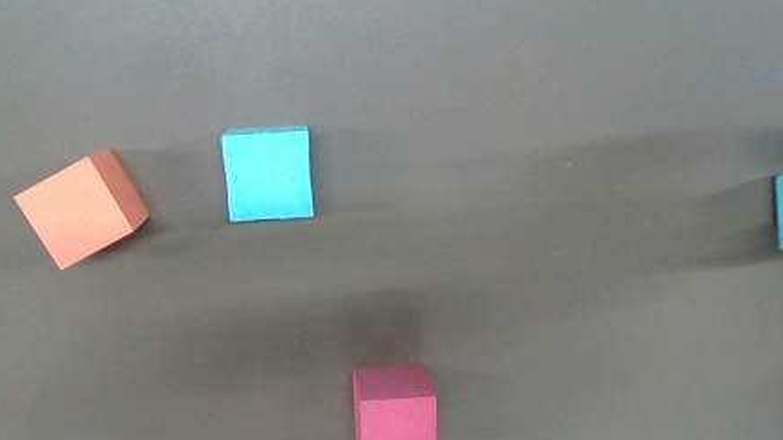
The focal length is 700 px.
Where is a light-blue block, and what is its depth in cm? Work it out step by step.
Position in the image: (264, 158)
Endpoints: (265, 127), (270, 220)
Span in the image = sqrt((270 - 265)^2 + (220 - 127)^2) = 93 px
Actual span ≈ 6.4 cm
Distance from the camera = focal length * actual span / span in the image = 700 * 6.4 / 93 = 48.2 cm
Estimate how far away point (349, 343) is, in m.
0.572
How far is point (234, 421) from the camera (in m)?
0.579
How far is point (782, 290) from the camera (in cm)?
58.7
